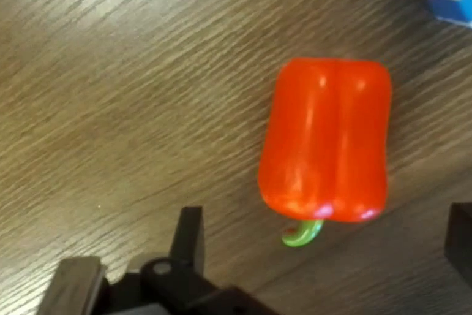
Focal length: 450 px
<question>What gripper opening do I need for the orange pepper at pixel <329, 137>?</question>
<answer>Roughly 47mm.</answer>
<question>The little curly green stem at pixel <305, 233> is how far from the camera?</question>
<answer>Depth: 211mm.</answer>
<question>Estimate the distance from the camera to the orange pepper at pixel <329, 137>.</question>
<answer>Close to 168mm.</answer>
